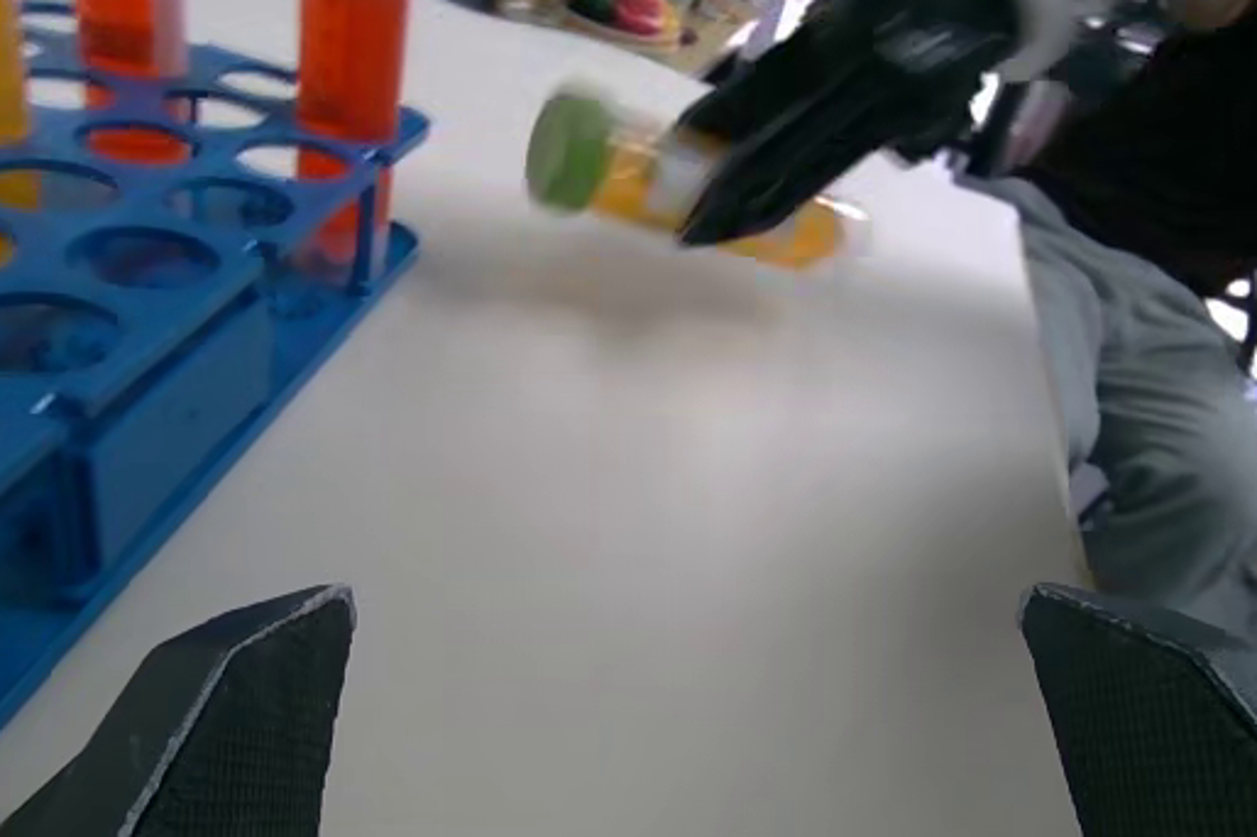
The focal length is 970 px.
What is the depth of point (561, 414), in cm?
27.1
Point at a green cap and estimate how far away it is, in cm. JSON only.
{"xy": [563, 170], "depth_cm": 29.9}
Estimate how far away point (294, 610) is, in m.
0.088
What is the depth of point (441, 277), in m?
0.317
